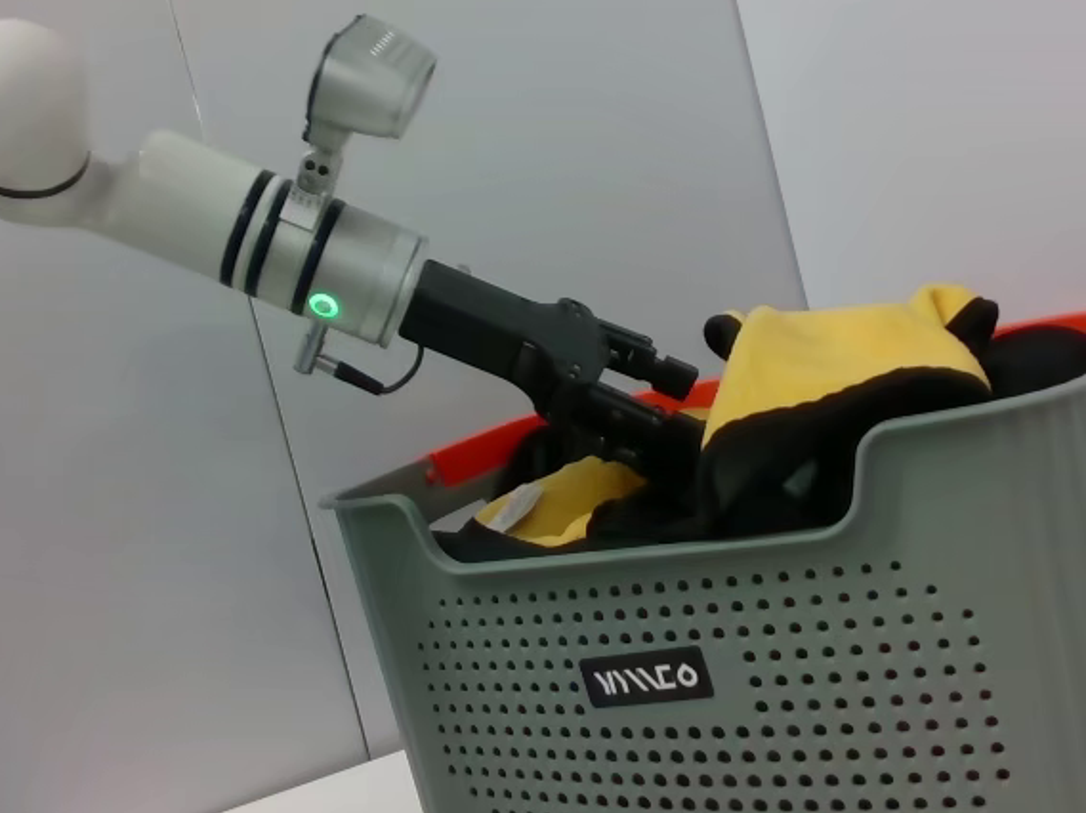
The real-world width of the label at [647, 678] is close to 2 cm.
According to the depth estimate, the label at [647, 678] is 48 cm from the camera.
